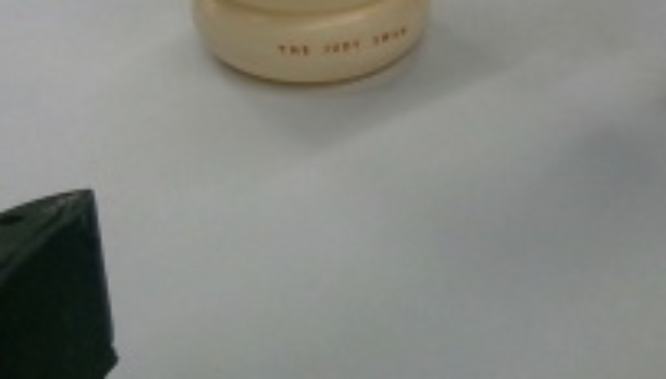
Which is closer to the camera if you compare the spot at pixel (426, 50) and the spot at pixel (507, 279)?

spot at pixel (507, 279)

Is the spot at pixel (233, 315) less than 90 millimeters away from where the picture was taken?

Nope.

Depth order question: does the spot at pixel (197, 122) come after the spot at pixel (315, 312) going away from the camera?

Yep.

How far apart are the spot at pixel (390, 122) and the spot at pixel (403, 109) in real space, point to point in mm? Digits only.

11

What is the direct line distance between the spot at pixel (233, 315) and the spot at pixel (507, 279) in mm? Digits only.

82

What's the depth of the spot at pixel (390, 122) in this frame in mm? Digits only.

275

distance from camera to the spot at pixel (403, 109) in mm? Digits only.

282

